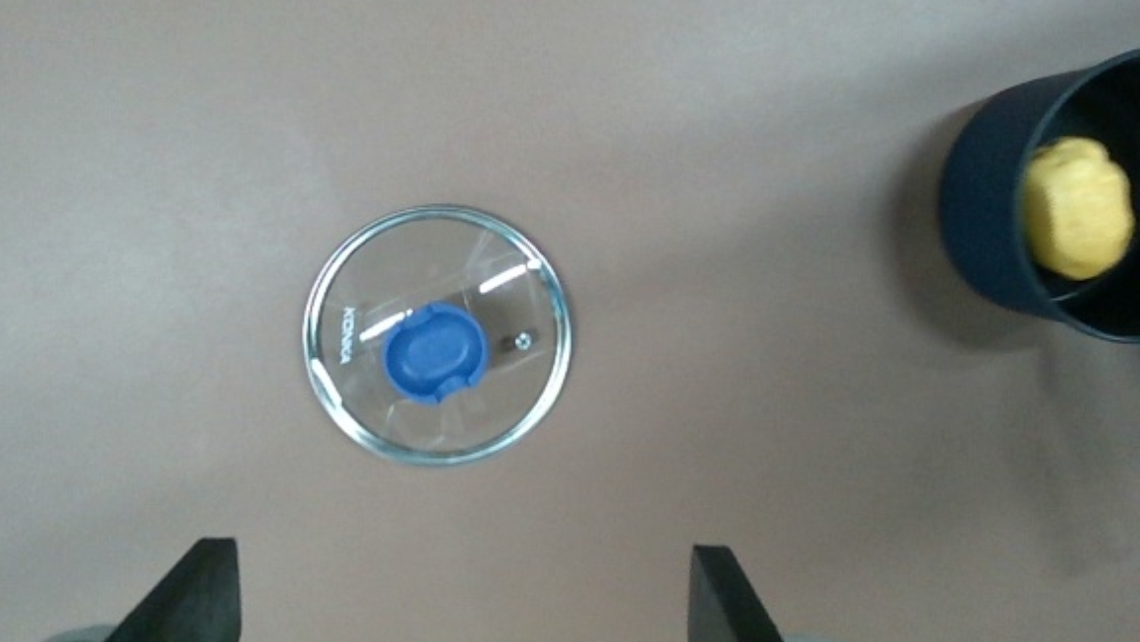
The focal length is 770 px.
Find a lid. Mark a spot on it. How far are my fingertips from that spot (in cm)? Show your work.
Where the fingertips would meet: pixel (465, 590), depth ≈ 16.4 cm
Lid: pixel (441, 338), depth ≈ 45.0 cm
Ahead = object depth - fingertip depth = 45.0 - 16.4 = 28.6 cm
Right of the fingertips ≈ -3.2 cm
Down from the fingertips ≈ -4.0 cm
Straight-line distance = √(ahead² + right² + down²) = √(28.6² + (-3.2)² + (-4.0)²) = 29.1 cm
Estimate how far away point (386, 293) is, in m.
0.49
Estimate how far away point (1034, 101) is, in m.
0.45
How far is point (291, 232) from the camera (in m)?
0.49
